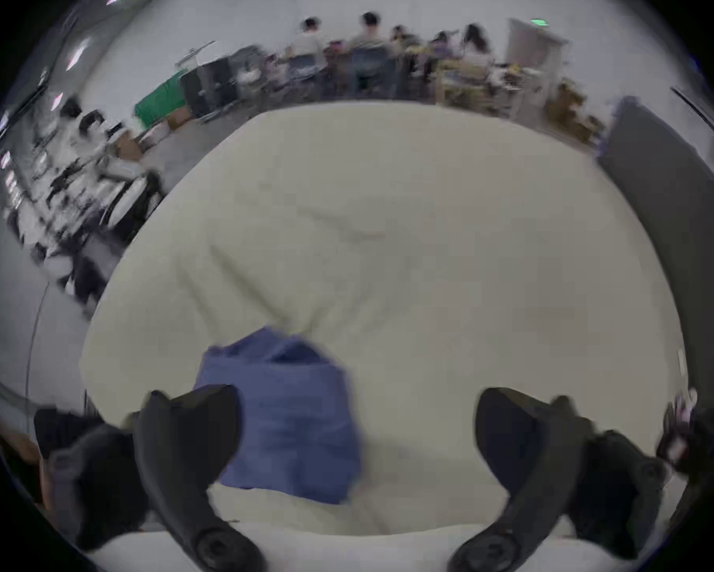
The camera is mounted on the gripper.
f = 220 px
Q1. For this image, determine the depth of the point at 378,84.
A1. about 221.1 cm

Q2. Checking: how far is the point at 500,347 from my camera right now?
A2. about 28.0 cm

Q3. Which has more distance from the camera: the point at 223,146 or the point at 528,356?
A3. the point at 223,146

